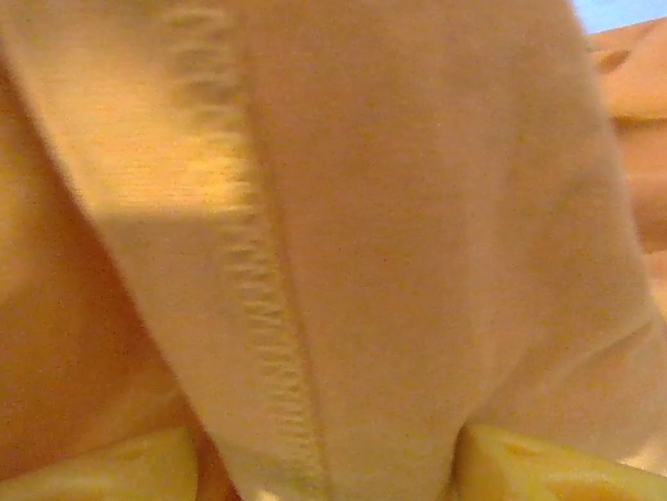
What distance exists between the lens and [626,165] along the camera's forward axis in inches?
11.91

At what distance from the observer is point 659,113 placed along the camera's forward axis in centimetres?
32.0

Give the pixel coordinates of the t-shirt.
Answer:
(361, 208)

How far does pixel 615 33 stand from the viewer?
1.271 ft

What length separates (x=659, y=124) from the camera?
31.5 cm
